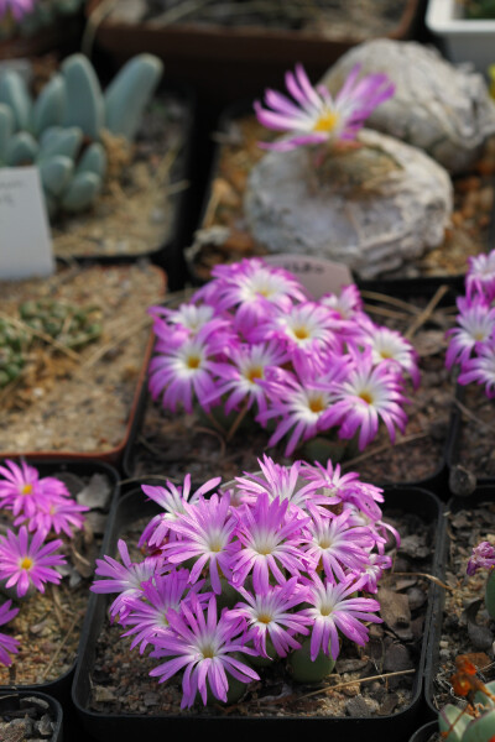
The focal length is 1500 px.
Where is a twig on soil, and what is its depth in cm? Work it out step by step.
Pixel: (357, 683)
Edges: (300, 696), (415, 669)
Span in the image = √((415 − 300)² + (696 − 669)²) = 118 px
Physical span ≈ 2.3 cm
Depth = focal length × physical span ÷ span in the image = 1500 × 2.3 ÷ 118 = 29.2 cm
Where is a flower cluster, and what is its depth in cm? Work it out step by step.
Pixel: (250, 574)
Edges: (119, 621), (386, 524)
Span in the image = √((386 − 119)² + (621 − 524)²) = 284 px
Physical span ≈ 5.4 cm
Depth = focal length × physical span ÷ span in the image = 1500 × 5.4 ÷ 284 = 28.5 cm
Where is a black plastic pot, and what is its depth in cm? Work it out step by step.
Pixel: (243, 724)
Edges: (76, 679), (425, 638)
Span in the image = √((425 − 76)² + (679 − 638)²) = 351 px
Physical span ≈ 6.8 cm
Depth = focal length × physical span ÷ span in the image = 1500 × 6.8 ÷ 351 = 29.1 cm
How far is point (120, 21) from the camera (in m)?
0.509
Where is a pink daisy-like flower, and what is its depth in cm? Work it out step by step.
Pixel: (322, 109)
Edges: (260, 123), (394, 90)
Span in the image = √((394 − 260)² + (123 − 90)²) = 138 px
Physical span ≈ 3.6 cm
Depth = focal length × physical span ÷ span in the image = 1500 × 3.6 ÷ 138 = 39.1 cm
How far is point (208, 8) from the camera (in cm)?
53.5
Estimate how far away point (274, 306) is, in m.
0.344
